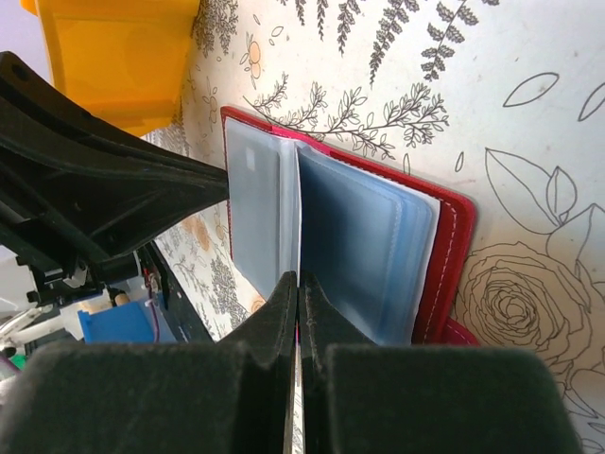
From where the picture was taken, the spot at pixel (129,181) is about 19.3 centimeters away.
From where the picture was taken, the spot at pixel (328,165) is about 13.8 centimeters away.
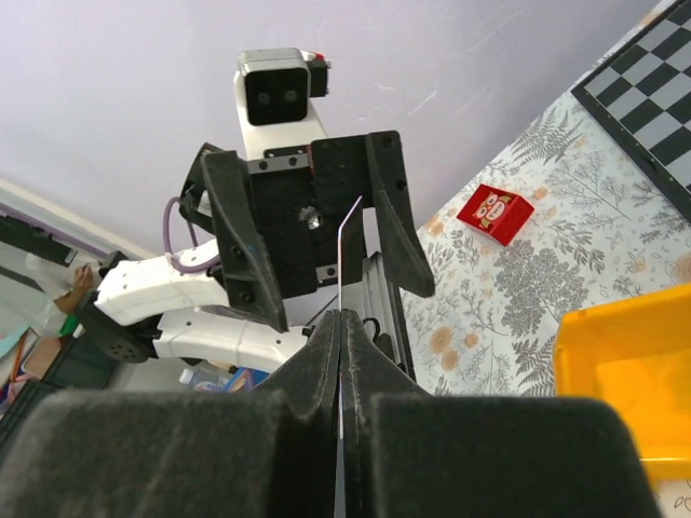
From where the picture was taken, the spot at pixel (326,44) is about 62.7 centimeters away.
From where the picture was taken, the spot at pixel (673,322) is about 31.6 centimeters away.
